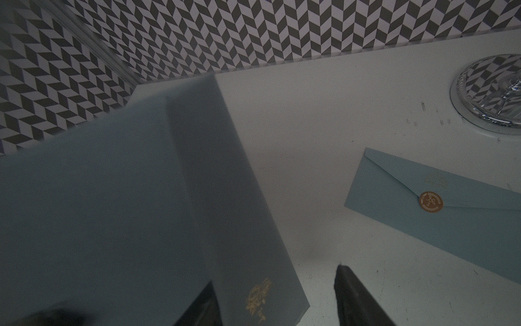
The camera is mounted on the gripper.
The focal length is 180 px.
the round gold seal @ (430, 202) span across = 0.030 metres
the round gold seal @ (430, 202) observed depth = 0.267 metres
